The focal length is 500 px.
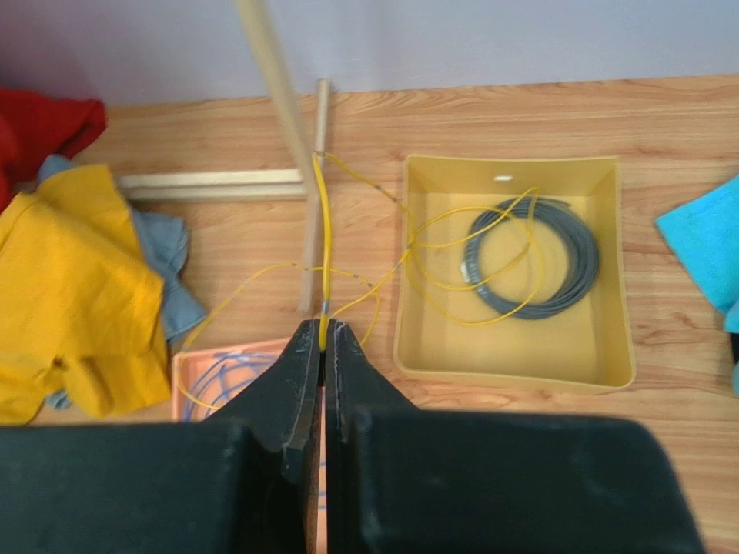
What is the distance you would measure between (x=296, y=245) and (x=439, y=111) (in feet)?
0.715

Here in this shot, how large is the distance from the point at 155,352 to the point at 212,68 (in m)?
0.319

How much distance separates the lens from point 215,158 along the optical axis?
1.840 ft

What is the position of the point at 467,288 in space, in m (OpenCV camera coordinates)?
(0.091, 0.010, 0.480)

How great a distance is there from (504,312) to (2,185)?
452mm

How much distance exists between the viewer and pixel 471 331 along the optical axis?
1.553 ft

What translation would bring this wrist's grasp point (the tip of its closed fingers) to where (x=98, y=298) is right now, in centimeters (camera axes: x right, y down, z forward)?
(-21.4, 0.1, 25.0)

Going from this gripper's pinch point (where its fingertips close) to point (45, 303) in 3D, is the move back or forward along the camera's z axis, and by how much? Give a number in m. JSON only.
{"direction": "forward", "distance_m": 0.230}

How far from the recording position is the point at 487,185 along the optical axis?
50.2 centimetres

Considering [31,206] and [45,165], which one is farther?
[45,165]

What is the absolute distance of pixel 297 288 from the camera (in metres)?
0.501

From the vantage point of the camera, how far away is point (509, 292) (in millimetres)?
482

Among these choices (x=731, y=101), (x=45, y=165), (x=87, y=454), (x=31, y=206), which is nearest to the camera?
(x=87, y=454)

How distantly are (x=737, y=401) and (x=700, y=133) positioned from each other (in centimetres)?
26.1

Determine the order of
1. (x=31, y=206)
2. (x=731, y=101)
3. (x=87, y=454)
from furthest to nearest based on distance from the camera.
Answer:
(x=731, y=101)
(x=31, y=206)
(x=87, y=454)

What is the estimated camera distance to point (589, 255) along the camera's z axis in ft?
1.562

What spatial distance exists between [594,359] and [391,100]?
342 millimetres

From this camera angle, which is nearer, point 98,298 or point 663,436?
point 98,298

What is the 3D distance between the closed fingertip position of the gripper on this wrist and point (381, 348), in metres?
0.331

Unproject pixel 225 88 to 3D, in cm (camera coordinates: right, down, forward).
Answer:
(-17.1, -22.3, 57.2)

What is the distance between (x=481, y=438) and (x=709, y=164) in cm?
58.7

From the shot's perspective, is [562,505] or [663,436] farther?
[663,436]

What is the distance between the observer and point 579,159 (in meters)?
0.448

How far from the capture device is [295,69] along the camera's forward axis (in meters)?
0.544

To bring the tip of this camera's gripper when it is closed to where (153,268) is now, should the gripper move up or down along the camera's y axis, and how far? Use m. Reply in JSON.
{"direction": "up", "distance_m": 0.024}

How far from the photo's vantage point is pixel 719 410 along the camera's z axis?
17.22 inches

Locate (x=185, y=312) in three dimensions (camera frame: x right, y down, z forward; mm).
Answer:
(-180, 34, 471)
